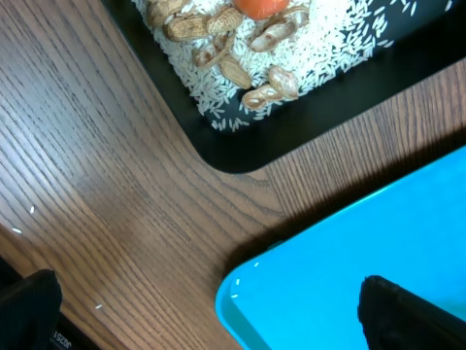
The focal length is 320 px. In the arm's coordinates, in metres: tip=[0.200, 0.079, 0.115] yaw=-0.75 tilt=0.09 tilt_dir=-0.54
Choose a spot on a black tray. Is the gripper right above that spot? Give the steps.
Black tray: pixel (437, 38)
Going straight down, the gripper lands at: (193, 148)
Error right in the picture ≈ 0.134 m
Error up in the picture ≈ 0.069 m
Picture right, in the arm's axes = (cos(yaw), sin(yaw)) = (cos(-0.75), sin(-0.75)) = (0.732, -0.682)
Picture up, in the arm's axes = (-sin(yaw), cos(yaw)) = (0.682, 0.732)
Move = error right × picture right + error up × picture up = 0.134 × (0.732, -0.682) + 0.069 × (0.682, 0.732) = (0.145, -0.041) m
New position = tip + move = (0.200, 0.079) + (0.145, -0.041) = (0.345, 0.038) m
Distance to move = √(0.145² + (-0.041)²) = 0.151 m
Lined up (within 0.02 m)? 0.151 ≥ 0.02, so no
